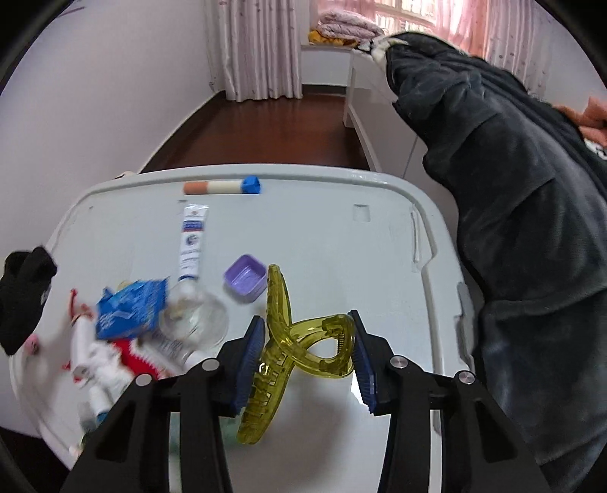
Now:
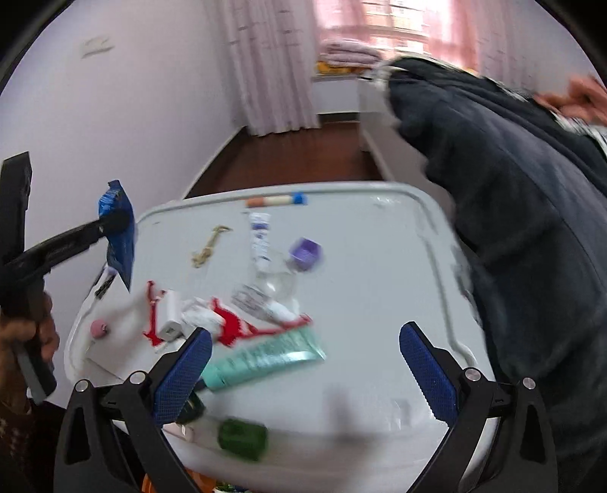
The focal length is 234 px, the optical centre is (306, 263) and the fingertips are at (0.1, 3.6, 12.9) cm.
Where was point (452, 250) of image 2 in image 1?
[456, 288]
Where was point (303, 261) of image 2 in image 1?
[243, 288]
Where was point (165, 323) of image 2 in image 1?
[75, 365]
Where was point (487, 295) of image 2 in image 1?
[494, 363]
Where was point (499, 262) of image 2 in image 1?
[517, 320]
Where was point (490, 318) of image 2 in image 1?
[492, 392]
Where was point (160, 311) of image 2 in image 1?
[73, 344]
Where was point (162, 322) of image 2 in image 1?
[74, 361]
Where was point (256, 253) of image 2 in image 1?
[182, 268]
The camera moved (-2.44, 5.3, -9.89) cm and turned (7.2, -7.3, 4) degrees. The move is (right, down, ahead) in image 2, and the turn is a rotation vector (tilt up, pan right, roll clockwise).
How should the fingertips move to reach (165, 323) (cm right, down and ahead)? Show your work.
In image 1: (75, 365)
Lens distortion: too large to triangulate
Depth by eye ≈ 23.2 cm
Right of the camera ≈ -16.5 cm
Down from the camera ≈ 7.1 cm
Offset = (right, down, depth) − fingertips = (-16.5, 7.1, 23.2) − (0.1, 3.6, 12.9) = (-16.6, 3.5, 10.3) cm
Between the fingers? no
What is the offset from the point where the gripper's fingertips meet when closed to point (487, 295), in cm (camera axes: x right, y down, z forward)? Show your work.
In image 1: (494, 363)
Lens distortion: too large to triangulate
Depth by eye ≈ 20.1 cm
Right of the camera ≈ 20.2 cm
Down from the camera ≈ 3.6 cm
Offset = (right, down, depth) − fingertips = (20.2, 3.6, 20.1) − (0.1, 3.6, 12.9) = (20.1, 0.0, 7.2) cm
Between the fingers? no
